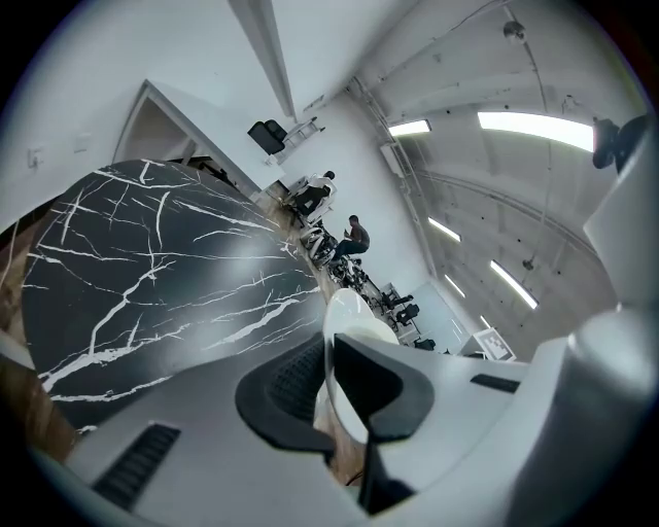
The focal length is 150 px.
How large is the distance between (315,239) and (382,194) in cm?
300.2

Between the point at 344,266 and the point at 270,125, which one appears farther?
the point at 344,266

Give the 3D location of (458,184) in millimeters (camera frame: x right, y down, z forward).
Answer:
(2849, -1642, 2590)

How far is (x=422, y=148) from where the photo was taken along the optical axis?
113.17 inches

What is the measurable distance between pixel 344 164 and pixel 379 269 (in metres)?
3.916

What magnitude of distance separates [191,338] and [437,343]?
273.27 inches

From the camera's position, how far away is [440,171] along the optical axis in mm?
2932

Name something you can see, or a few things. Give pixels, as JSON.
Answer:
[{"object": "plate", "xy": [348, 308]}]

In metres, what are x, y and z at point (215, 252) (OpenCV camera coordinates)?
(-0.264, -0.018, 0.322)

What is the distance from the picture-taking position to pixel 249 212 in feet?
1.826

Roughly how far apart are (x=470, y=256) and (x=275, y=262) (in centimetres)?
611.9

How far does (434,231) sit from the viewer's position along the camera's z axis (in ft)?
16.121

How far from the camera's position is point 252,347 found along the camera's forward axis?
26.5 centimetres

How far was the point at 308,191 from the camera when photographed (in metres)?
2.741

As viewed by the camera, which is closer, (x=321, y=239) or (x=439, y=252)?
(x=321, y=239)

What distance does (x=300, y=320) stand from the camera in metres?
0.436

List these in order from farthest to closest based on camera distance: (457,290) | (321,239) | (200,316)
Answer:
(457,290) → (321,239) → (200,316)

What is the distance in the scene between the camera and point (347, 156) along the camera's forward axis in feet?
12.410
